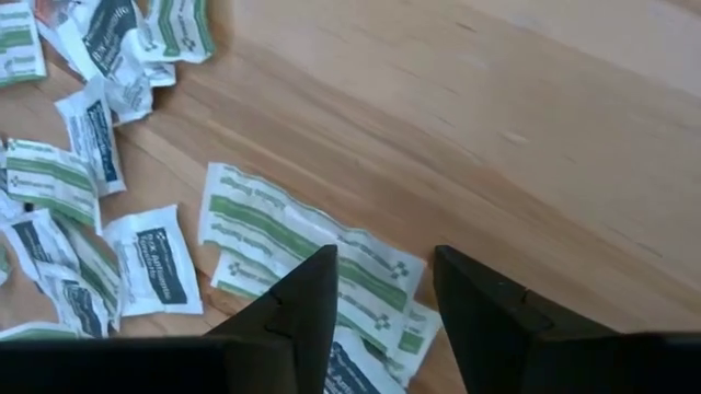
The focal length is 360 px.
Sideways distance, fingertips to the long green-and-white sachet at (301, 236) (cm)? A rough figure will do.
Left by 3 cm.
